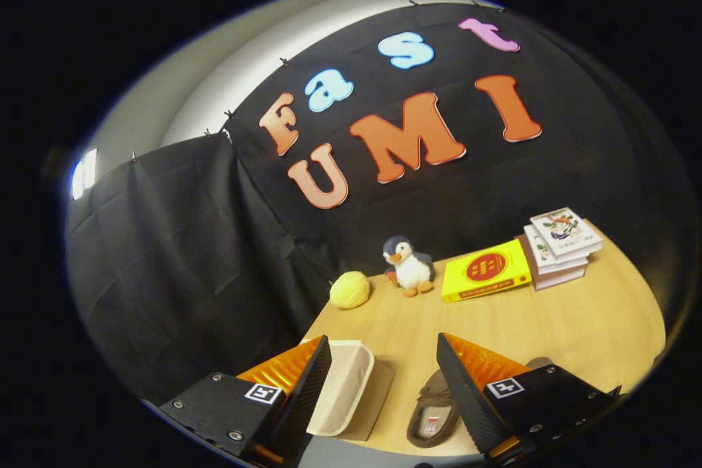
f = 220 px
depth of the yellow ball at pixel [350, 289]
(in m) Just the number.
0.812

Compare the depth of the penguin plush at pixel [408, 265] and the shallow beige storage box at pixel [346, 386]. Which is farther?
penguin plush

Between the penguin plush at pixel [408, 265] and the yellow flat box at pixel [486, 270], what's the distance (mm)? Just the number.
267

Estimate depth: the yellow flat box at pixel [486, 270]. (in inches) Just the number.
23.5

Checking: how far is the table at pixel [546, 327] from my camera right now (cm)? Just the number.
36.6

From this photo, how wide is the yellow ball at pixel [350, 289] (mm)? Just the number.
157

